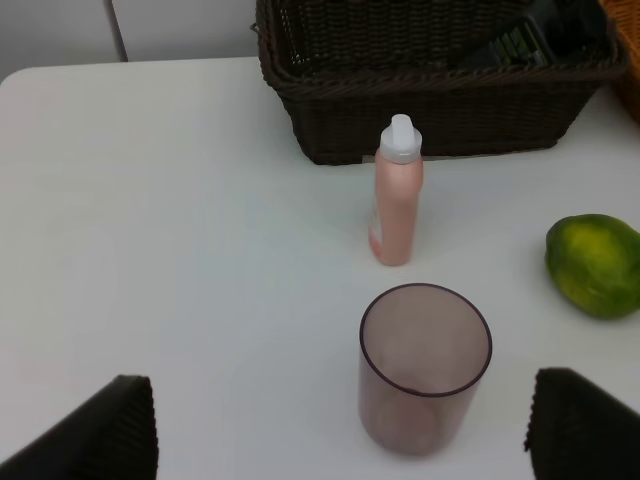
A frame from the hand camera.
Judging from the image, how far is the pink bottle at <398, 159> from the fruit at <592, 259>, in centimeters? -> My estimate is 14.7 centimeters.
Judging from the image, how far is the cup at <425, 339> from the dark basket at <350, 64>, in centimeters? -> My estimate is 35.3 centimeters.
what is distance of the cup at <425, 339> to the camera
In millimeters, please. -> The camera is 370 millimeters from the cup at <425, 339>.
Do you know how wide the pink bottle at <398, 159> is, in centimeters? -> It's about 3.1 centimeters across.
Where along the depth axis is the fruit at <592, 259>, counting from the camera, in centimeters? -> Maybe 41.2 centimeters.
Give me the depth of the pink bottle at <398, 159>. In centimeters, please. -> About 40.7 centimeters from the camera.
